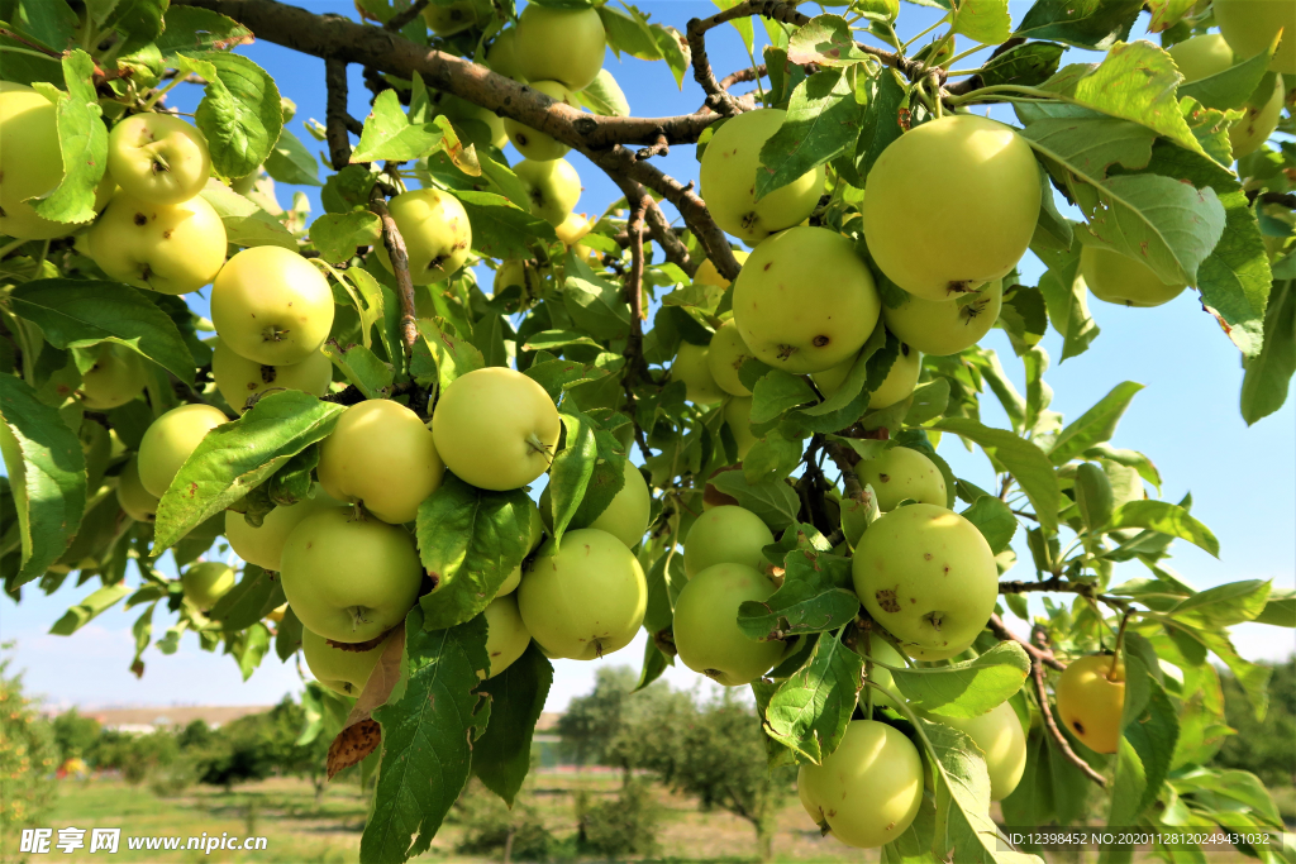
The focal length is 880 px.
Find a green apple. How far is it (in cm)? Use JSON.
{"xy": [952, 205], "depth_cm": 28.7}
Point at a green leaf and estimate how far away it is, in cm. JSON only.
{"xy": [1132, 200], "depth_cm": 29.6}
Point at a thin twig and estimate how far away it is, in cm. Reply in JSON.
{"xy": [398, 270], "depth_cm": 41.0}
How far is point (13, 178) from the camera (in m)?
0.339
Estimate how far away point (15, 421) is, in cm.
37.1
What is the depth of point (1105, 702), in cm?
57.3
